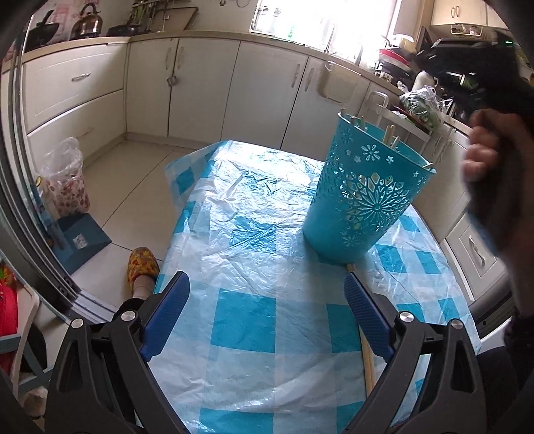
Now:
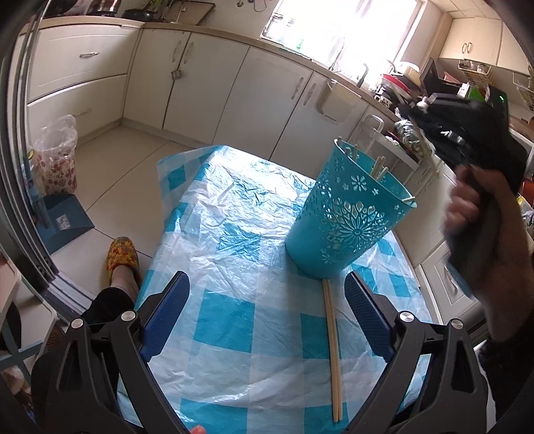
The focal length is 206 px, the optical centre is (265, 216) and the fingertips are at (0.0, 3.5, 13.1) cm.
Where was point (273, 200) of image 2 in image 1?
[286, 187]
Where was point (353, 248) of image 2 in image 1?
[375, 226]
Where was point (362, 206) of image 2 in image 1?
[378, 177]
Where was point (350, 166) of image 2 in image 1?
[358, 136]
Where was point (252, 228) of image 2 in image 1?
[266, 219]
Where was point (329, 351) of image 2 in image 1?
[360, 342]
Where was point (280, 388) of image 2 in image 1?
[309, 388]
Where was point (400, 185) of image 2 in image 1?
[415, 154]
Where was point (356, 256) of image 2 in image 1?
[379, 235]
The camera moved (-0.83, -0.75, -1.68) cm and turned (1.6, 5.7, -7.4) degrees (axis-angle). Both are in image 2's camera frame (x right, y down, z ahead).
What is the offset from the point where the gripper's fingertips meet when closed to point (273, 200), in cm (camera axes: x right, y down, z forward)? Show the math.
Same point in image 1: (286, 187)
Lens distortion: small
Corrected for the turn = (286, 187) rotated by (-1.6, -5.7, 7.4) degrees = (269, 195)
Parallax in y = 195 - 200 = -5 px, too small to triangulate
Depth ≈ 36.1 cm
Right of the camera = (x - centre x) · depth / focal length = (273 - 265) · 36.1 / 206 = 1.4 cm
Down from the camera = (y - centre y) · depth / focal length = (200 - 216) · 36.1 / 206 = -2.8 cm
From the fingertips = (right, down, depth) - fingertips = (1.4, -2.8, 36.1) - (0.0, 3.5, 13.1) = (1.4, -6.3, 23.0) cm
If I closed now, would that point be between the fingertips? no
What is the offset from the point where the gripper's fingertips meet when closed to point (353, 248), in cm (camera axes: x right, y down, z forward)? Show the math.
Same point in image 1: (375, 226)
Lens distortion: too large to triangulate
Depth ≈ 22.3 cm
Right of the camera ≈ 10.3 cm
Down from the camera ≈ 3.7 cm
From the fingertips = (right, down, depth) - fingertips = (10.3, 3.7, 22.3) - (0.0, 3.5, 13.1) = (10.3, 0.2, 9.2) cm
If I closed now, would that point be between the fingertips? no
